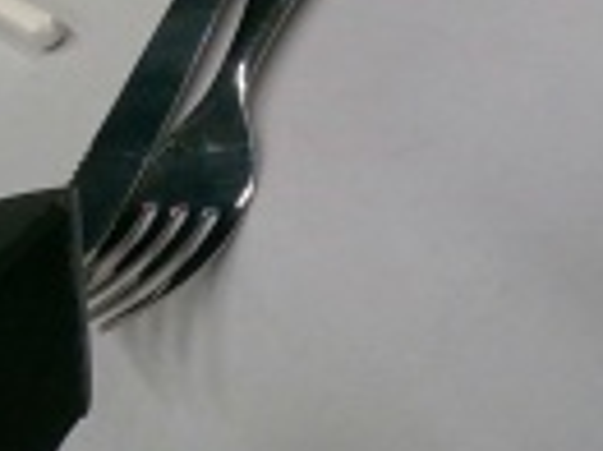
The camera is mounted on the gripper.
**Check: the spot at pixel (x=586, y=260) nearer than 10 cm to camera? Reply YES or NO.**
NO

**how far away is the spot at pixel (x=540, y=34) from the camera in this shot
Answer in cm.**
Roughly 20.6 cm.

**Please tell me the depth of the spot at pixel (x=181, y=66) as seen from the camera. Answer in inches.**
It's 8.6 in away.

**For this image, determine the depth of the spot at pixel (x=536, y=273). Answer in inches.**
Somewhere near 6.7 in.

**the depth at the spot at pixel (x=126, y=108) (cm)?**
Looks like 21.5 cm.

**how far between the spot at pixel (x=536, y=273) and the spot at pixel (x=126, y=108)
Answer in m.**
roughly 0.095 m

